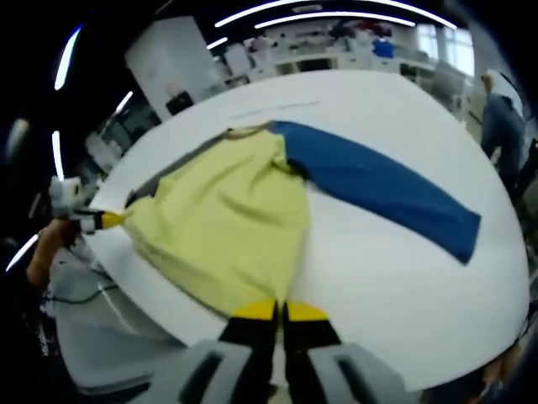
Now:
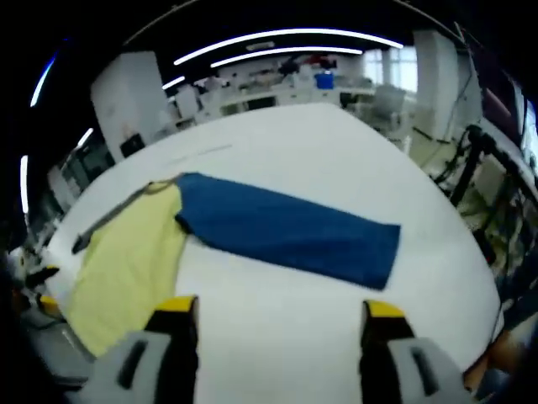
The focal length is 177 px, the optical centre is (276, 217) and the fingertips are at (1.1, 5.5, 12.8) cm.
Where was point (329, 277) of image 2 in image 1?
[430, 240]
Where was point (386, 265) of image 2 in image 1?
[469, 244]
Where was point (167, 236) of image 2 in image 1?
[277, 179]
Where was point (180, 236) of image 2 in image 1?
[296, 179]
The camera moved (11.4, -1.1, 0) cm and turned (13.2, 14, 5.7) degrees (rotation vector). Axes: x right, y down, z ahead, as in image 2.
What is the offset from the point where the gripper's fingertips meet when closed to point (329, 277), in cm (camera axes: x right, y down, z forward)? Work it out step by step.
Same point in image 1: (430, 240)
Lens distortion: too large to triangulate
Estimated depth ≈ 15.9 cm
Right of the camera ≈ 5.2 cm
Down from the camera ≈ 5.8 cm
From the fingertips = (right, down, depth) − fingertips = (5.2, 5.8, 15.9) − (1.1, 5.5, 12.8) = (4.1, 0.3, 3.1) cm
Between the fingers? no
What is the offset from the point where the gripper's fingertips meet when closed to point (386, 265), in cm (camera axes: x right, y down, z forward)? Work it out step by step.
Same point in image 1: (469, 244)
Lens distortion: too large to triangulate
Estimated depth ≈ 15.1 cm
Right of the camera ≈ 11.3 cm
Down from the camera ≈ 4.9 cm
From the fingertips = (right, down, depth) − fingertips = (11.3, 4.9, 15.1) − (1.1, 5.5, 12.8) = (10.2, -0.6, 2.3) cm
Between the fingers? no
